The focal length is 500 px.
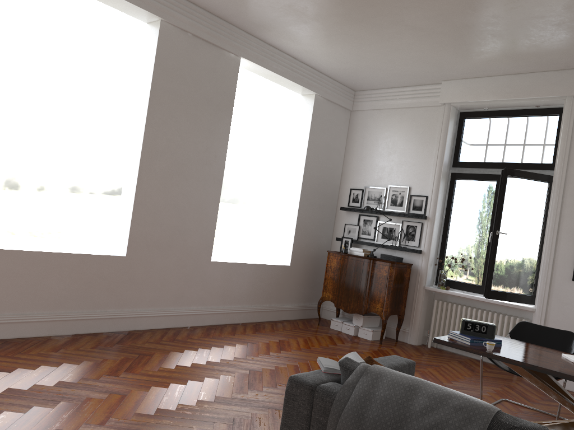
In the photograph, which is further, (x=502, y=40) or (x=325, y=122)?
(x=325, y=122)

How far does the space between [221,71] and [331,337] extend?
13.0 ft

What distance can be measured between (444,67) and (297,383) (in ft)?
18.2

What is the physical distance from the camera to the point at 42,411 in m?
3.38

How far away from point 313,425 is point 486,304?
5.28 m

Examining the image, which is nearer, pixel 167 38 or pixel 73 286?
pixel 73 286

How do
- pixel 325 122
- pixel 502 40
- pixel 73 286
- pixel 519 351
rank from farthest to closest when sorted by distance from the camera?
pixel 325 122, pixel 502 40, pixel 73 286, pixel 519 351

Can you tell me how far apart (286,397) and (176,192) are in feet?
12.6

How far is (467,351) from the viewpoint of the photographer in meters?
3.92

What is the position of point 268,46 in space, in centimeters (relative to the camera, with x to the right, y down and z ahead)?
(-26, -252, 698)

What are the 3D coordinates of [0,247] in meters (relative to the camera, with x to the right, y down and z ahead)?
(-2.82, 0.21, 4.89)

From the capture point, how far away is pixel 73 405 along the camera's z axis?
3.55m

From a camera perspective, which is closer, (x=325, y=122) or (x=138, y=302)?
(x=138, y=302)

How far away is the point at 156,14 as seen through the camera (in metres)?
5.66

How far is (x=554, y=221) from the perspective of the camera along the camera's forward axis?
251 inches

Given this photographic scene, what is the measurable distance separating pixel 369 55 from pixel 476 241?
309 centimetres

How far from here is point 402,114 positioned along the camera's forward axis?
801 cm

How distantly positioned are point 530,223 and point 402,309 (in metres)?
2.16

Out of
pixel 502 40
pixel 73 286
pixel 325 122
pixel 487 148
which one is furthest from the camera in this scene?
pixel 325 122

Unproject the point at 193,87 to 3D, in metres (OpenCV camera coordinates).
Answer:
(-1.16, -1.72, 6.19)

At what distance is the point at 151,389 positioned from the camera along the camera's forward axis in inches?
160

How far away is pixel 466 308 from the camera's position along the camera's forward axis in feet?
23.5

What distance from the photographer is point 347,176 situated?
8606 millimetres
